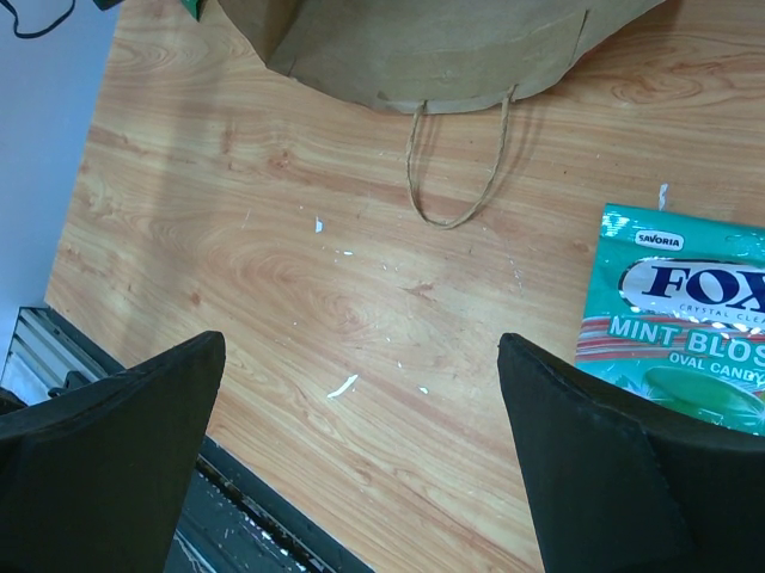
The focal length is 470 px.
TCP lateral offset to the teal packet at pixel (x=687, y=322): 15.9 centimeters to the right.
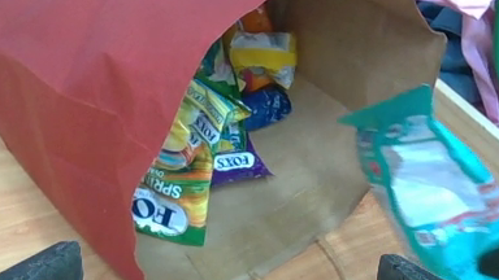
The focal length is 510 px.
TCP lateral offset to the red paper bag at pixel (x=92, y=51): 8.6 centimeters to the left.
